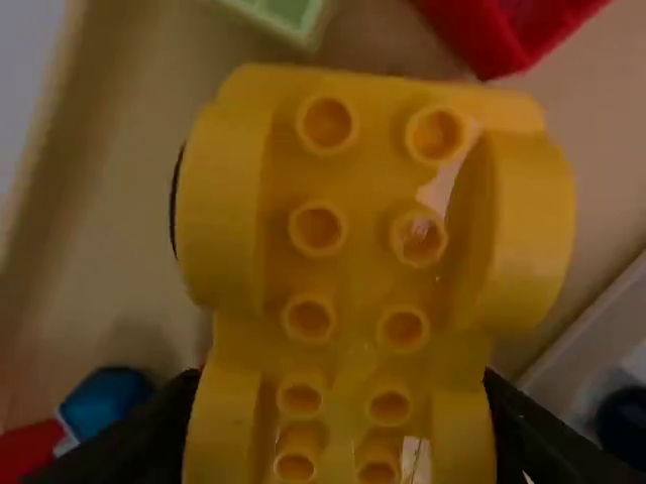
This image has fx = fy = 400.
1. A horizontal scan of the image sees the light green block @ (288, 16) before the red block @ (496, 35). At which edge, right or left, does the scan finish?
right
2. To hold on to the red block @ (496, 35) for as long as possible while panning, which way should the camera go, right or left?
right
